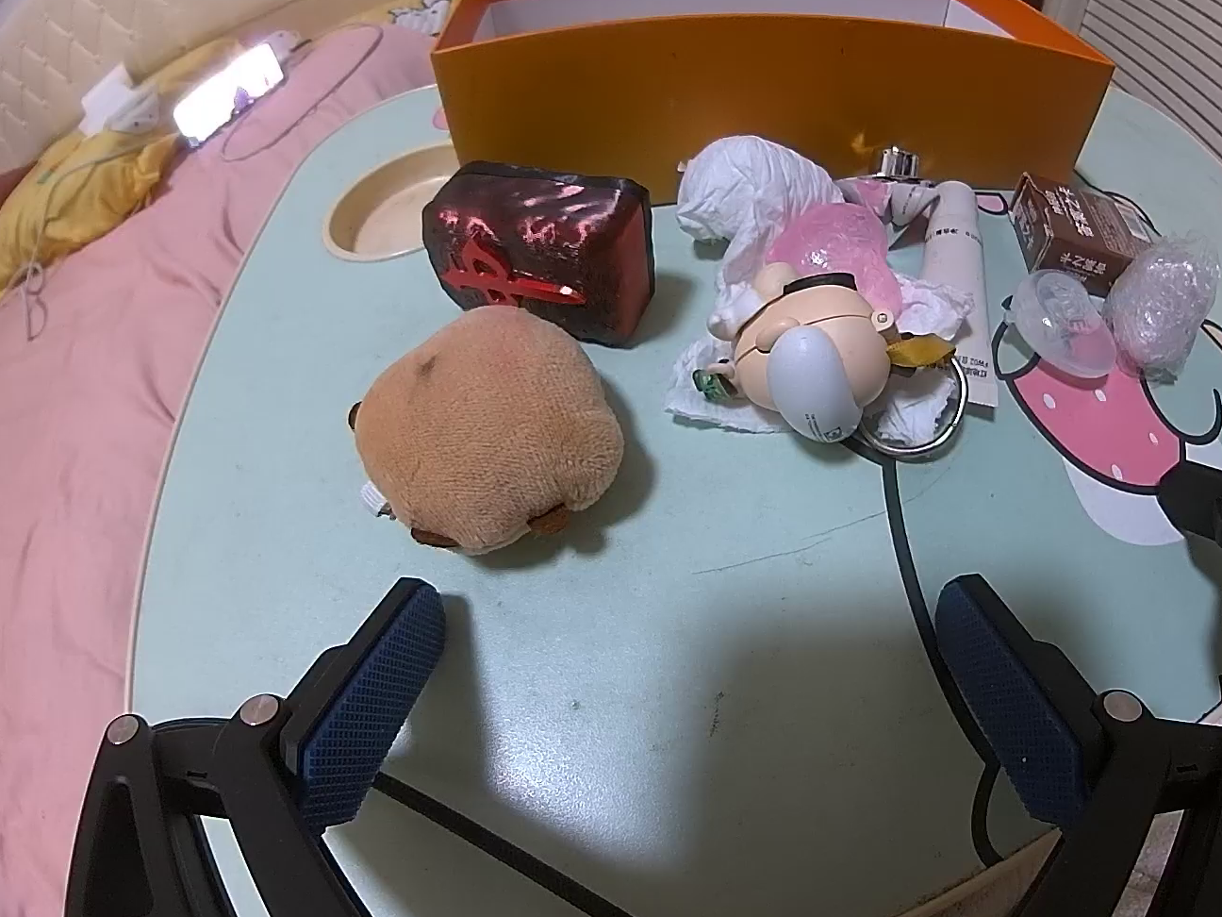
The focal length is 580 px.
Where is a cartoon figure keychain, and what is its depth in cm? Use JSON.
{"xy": [810, 351], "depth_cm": 10.6}
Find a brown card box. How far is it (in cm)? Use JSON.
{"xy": [1074, 233], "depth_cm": 15.3}
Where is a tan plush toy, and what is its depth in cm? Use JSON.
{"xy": [494, 436], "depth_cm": 9.7}
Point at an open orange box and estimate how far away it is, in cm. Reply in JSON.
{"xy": [767, 87], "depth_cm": 15.0}
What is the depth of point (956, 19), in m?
0.236
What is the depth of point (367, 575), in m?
0.113
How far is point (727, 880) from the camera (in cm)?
7.9
